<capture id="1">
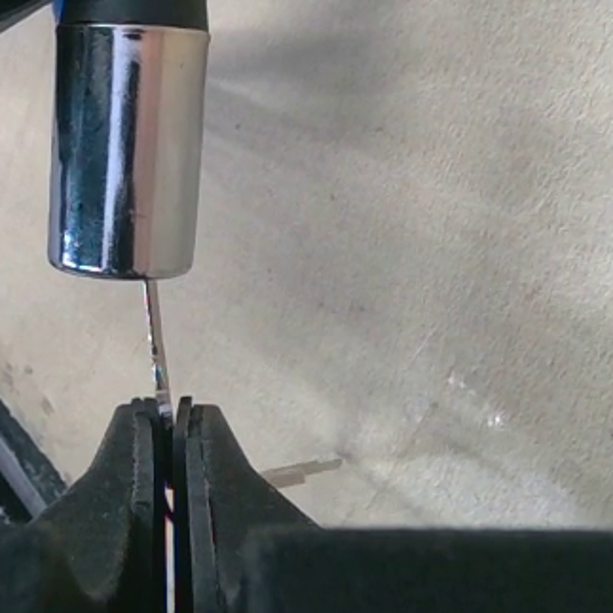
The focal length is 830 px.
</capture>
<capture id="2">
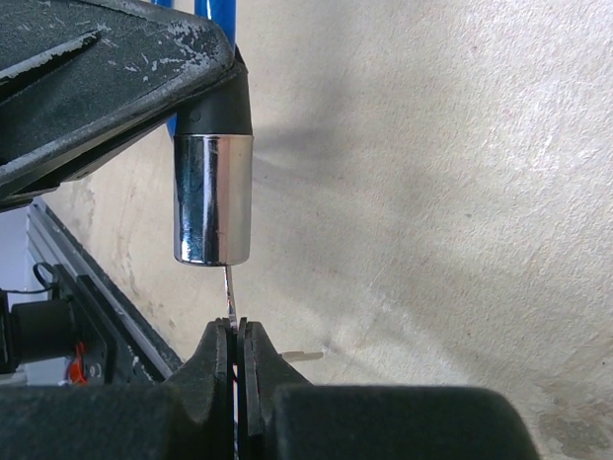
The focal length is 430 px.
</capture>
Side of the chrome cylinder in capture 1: left.
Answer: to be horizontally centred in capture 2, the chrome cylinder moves right.
